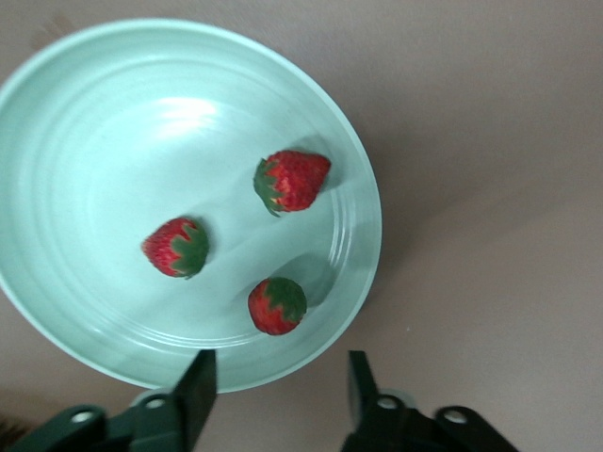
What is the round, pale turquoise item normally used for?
Serving or holding food
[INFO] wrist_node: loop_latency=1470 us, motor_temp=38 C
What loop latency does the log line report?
1470 us
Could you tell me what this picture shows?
Three red strawberries with green tops sit on a pale turquoise plate on a plain brownish-grey surface, with two black gripper fingers at the bottom edge.
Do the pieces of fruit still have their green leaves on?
Yes, they do
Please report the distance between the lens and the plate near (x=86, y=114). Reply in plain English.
6.8 in or so.
